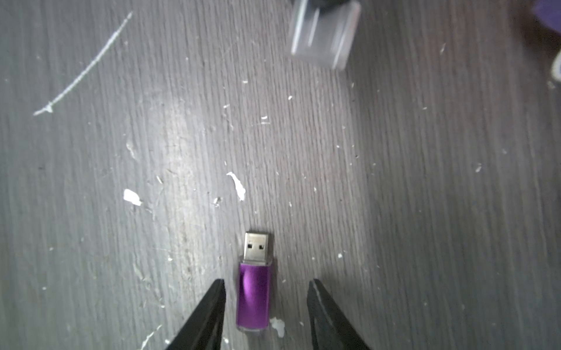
How far is the bench at (121, 151) from the usb drive at (253, 296)?
=> Roughly 104 mm.
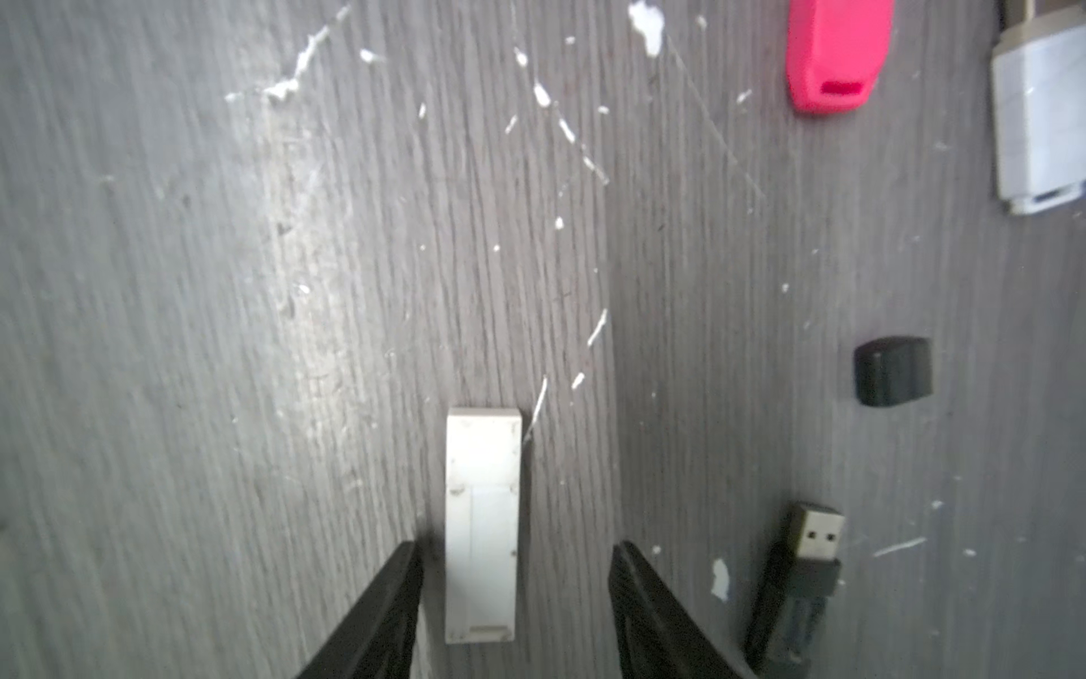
How far is the short black USB drive at (800, 580) from the flat white rectangular USB stick at (483, 469)?
=> Roughly 91 mm.
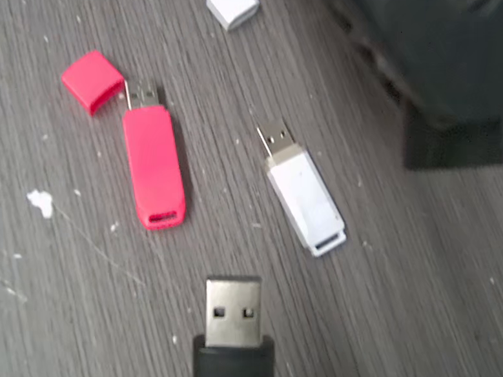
How far is the small white square cap at (232, 2) from the pink cap at (91, 81)?
=> Roughly 69 mm.
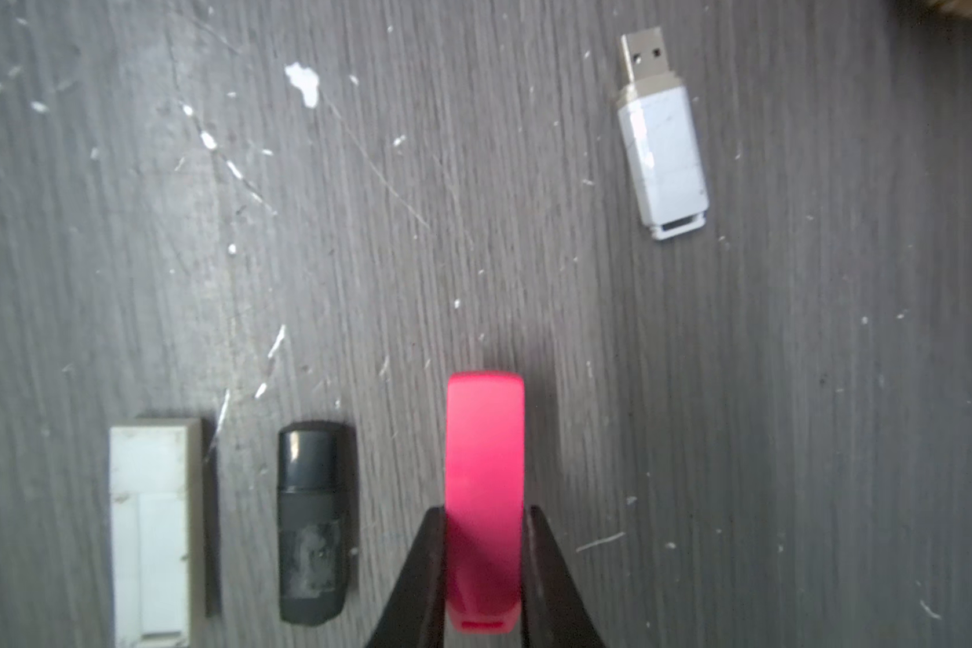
How far is the white usb drive at (662, 145) from the pink usb drive at (484, 482)?
=> Roughly 96 mm.
